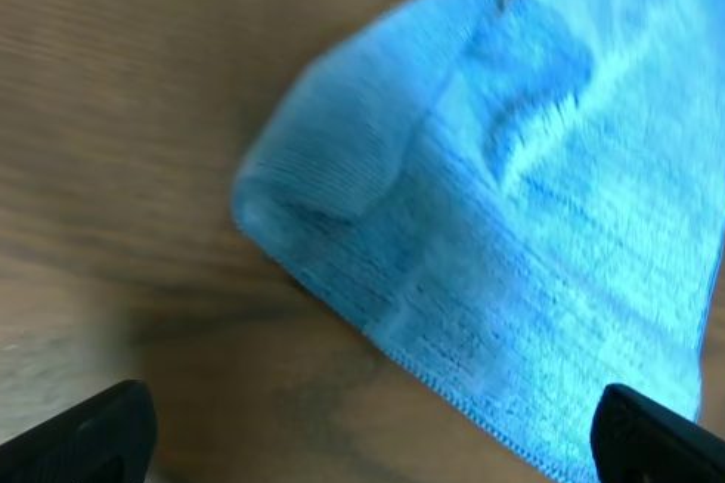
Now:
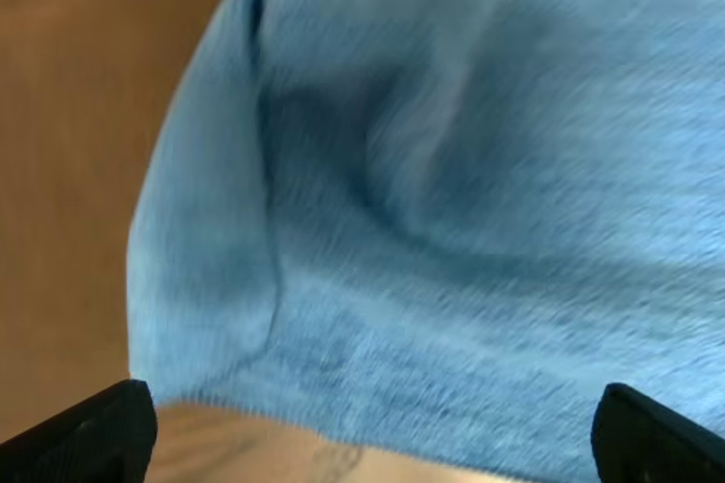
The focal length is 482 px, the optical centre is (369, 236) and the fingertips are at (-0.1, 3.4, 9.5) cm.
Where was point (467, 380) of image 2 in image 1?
[494, 335]
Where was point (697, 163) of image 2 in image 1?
[667, 258]
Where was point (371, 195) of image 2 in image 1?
[492, 153]
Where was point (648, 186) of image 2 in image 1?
[640, 257]
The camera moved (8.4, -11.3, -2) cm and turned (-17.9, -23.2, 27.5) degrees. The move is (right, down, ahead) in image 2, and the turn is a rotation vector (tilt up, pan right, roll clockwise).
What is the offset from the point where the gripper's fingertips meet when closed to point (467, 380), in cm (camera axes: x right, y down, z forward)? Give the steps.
Same point in image 1: (494, 335)
Lens distortion: small
Without the rotation = (494, 335) rotated by (17.9, 23.2, -27.5) degrees = (739, 51)
Shift in y = 51 − 380 = -329 px
Pixels from centre = 51 − 236 = -185 px
Depth = (focal length × move down − pixels from centre × move ahead) ÷ shift = (482 × (-11.3) − (-185) × (-2)) ÷ (-329) = (-5446.6 − 370) ÷ (-329) = -5816.6 ÷ (-329) = 17.7 cm
Right of the camera = (x − centre x) × depth ÷ focal length = (467 − 369) × 17.7 ÷ 482 = 3.6 cm
Down from the camera = (y − centre y) × depth ÷ focal length = (380 − 236) × 17.7 ÷ 482 = 5.3 cm
Offset = (right, down, depth) − fingertips = (3.6, 5.3, 17.7) − (-0.1, 3.4, 9.5) = (3.7, 1.9, 8.2) cm
If I closed now, would that point be between the fingertips? no
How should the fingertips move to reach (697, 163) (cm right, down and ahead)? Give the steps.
Same point in image 1: (667, 258)
Lens distortion: small
Without the rotation = (667, 258) rotated by (17.9, 23.2, -27.5) degrees = (1022, -222)
Shift in y = -222 − 163 = -385 px
Pixels from centre = -222 − 236 = -458 px
Depth = (focal length × move down − pixels from centre × move ahead) ÷ shift = (482 × (-11.3) − (-458) × (-2)) ÷ (-385) = (-5446.6 − 916) ÷ (-385) = -6362.6 ÷ (-385) = 16.5 cm
Right of the camera ≈ 11.4 cm
Down from the camera ≈ -2.6 cm
Offset = (right, down, depth) − fingertips = (11.4, -2.6, 16.5) − (-0.1, 3.4, 9.5) = (11.5, -6.0, 7.0) cm
If I closed now, would that point be between the fingertips? no
